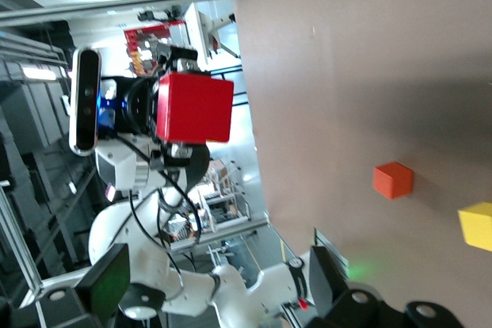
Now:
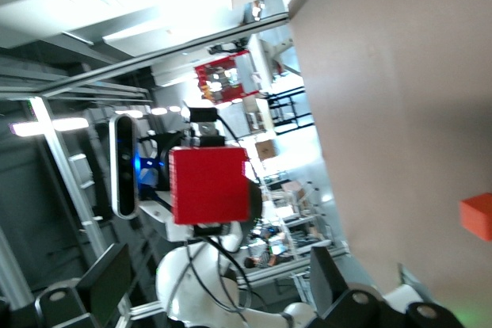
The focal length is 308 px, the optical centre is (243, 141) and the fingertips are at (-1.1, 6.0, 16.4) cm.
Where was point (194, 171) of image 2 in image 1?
[188, 94]
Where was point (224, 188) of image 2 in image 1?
[213, 113]
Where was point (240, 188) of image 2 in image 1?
[226, 115]
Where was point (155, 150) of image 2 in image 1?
[114, 92]
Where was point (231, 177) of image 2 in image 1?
[220, 104]
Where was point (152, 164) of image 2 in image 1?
[110, 105]
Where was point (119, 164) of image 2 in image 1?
[79, 99]
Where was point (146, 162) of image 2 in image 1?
[106, 102]
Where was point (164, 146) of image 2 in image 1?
[127, 87]
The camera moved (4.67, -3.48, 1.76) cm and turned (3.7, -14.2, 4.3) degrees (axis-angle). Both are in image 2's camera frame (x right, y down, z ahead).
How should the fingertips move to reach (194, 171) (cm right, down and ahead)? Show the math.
Same point in image 1: (188, 94)
Lens distortion: small
With the camera's turn undone = (188, 94) rotated by (-3.7, 14.2, -4.3) degrees = (262, 116)
Shift in x = 262 - 194 = 68 px
Pixels from centre = 262 - 243 = 19 px
Depth = (focal length * move right - pixels from centre * move ahead) / shift = (308 * 4.67 - 19 * 1.76) / 68 = (1438.36 - 33.44) / 68 = 1404.92 / 68 = 20.7 cm
Right of the camera = (x - centre x) * depth / focal length = (194 - 243) * 20.7 / 308 = -3.3 cm
Down from the camera = (y - centre y) * depth / focal length = (171 - 141) * 20.7 / 308 = 2.0 cm
Offset = (right, down, depth) - fingertips = (-3.3, 2.0, 20.7) - (-1.1, 6.0, 16.4) = (-2.2, -4.0, 4.3) cm
Between the fingers? no
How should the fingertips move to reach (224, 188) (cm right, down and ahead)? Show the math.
Same point in image 1: (213, 113)
Lens distortion: small
With the camera's turn undone = (213, 113) rotated by (-3.7, 14.2, -4.3) degrees = (288, 132)
Shift in x = 288 - 224 = 64 px
Pixels from centre = 288 - 243 = 45 px
Depth = (focal length * move right - pixels from centre * move ahead) / shift = (308 * 4.67 - 45 * 1.76) / 64 = (1438.36 - 79.2) / 64 = 1359.16 / 64 = 21.2 cm
Right of the camera = (x - centre x) * depth / focal length = (224 - 243) * 21.2 / 308 = -1.3 cm
Down from the camera = (y - centre y) * depth / focal length = (188 - 141) * 21.2 / 308 = 3.2 cm
Offset = (right, down, depth) - fingertips = (-1.3, 3.2, 21.2) - (-1.1, 6.0, 16.4) = (-0.2, -2.8, 4.8) cm
Between the fingers? no
